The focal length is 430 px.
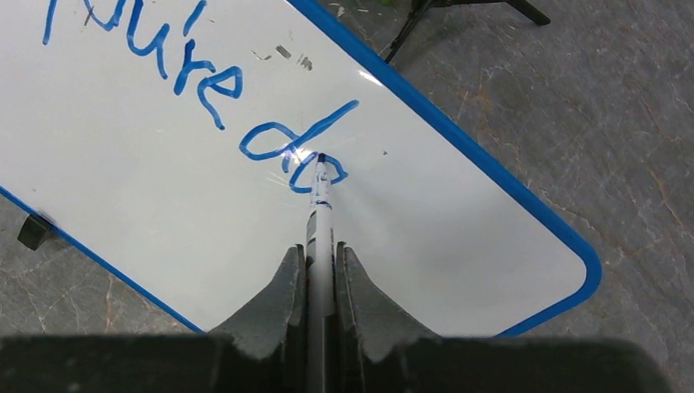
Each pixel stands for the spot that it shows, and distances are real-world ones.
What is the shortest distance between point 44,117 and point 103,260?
0.305 feet

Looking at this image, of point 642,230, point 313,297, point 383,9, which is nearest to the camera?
point 313,297

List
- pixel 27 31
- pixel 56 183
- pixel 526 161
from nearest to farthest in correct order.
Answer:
pixel 27 31 < pixel 56 183 < pixel 526 161

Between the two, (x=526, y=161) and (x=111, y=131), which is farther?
(x=526, y=161)

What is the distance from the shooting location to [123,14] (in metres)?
0.18

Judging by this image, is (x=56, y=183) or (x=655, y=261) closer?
(x=56, y=183)

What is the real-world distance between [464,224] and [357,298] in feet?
0.35

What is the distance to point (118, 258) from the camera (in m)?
0.26

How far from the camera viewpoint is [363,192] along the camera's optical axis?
193 mm

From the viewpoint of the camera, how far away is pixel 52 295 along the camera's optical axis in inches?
11.09

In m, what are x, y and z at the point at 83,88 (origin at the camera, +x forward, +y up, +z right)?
(0.200, 0.051, -0.126)

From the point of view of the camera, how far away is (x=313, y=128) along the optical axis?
0.18 meters

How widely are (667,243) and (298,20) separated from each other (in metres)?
0.39

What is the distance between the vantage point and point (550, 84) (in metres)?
0.36

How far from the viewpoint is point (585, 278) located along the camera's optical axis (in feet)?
0.62

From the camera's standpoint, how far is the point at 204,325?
0.895 feet

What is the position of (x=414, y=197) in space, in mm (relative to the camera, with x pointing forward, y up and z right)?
(188, -1, 29)

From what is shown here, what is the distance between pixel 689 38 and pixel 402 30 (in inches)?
10.95

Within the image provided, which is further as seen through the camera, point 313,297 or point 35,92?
point 35,92

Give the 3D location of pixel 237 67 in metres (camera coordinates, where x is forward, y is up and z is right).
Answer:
(0.176, 0.053, -0.045)

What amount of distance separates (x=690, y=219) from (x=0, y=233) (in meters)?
0.55

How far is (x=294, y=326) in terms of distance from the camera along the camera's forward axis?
79 millimetres

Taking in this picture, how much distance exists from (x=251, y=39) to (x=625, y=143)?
0.35 meters
